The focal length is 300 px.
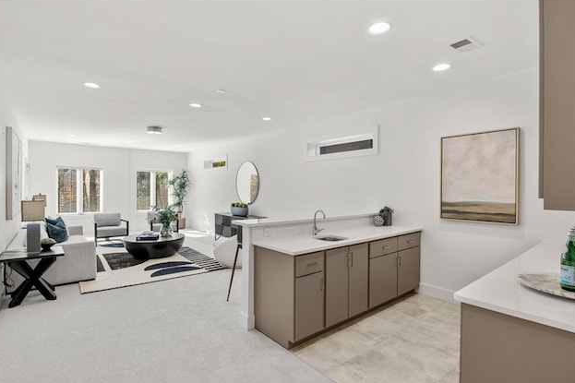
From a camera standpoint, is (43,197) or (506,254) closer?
(506,254)

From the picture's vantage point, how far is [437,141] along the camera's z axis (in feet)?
12.4

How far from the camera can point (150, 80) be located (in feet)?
11.0

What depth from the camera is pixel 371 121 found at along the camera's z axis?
451cm

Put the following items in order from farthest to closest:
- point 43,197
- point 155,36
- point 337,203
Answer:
point 43,197 → point 337,203 → point 155,36

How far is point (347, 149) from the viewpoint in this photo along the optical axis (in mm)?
5020

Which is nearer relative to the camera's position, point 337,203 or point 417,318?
point 417,318

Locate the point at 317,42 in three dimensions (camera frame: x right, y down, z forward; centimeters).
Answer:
(25, -123, 249)

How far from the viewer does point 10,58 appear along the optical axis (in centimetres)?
277

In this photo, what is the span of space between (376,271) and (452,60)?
7.36 ft

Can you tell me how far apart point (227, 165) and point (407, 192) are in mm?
5134

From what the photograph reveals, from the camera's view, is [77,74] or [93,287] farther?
[93,287]

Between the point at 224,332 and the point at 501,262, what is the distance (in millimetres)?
2989

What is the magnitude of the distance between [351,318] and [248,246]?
1.30m

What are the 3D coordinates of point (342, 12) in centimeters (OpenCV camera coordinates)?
(38, -122, 206)

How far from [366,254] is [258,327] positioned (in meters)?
1.31

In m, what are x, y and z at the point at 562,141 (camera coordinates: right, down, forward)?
(0.86, -0.16, 0.95)

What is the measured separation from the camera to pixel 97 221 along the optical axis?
7397mm

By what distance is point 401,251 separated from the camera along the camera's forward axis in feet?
12.0

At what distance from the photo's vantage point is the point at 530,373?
1286 millimetres

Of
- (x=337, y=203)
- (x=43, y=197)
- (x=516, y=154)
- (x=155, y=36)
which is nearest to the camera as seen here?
(x=155, y=36)

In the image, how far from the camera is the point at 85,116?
5.01 m

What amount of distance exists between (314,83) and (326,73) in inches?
12.6
